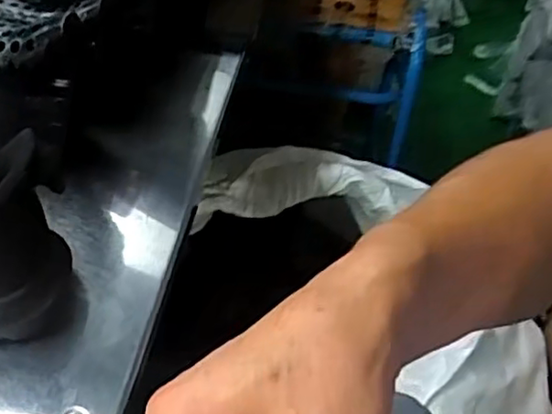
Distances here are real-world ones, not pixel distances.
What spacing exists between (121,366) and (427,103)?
5.858 feet

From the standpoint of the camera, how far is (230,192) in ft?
2.979

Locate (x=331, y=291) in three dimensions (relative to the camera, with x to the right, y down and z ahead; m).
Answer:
(0.019, 0.032, 0.251)

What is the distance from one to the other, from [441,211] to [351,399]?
0.124m

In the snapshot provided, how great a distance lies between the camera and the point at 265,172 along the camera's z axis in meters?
0.941

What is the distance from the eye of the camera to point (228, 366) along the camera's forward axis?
0.227 m

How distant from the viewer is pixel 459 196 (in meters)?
0.331

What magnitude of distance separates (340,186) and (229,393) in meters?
0.721

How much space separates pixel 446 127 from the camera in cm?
209.9

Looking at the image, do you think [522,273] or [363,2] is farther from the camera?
[363,2]

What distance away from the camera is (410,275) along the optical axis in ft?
0.859

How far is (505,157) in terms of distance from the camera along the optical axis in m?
0.367

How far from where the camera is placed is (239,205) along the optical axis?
2.940ft

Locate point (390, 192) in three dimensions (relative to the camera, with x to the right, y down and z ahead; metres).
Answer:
(0.153, -0.021, 0.939)

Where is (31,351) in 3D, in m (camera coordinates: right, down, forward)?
(-0.158, 0.094, 0.390)

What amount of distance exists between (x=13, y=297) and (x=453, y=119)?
6.217 ft

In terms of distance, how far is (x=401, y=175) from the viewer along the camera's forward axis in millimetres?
1004

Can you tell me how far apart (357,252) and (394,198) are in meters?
0.684

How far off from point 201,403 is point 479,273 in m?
0.147
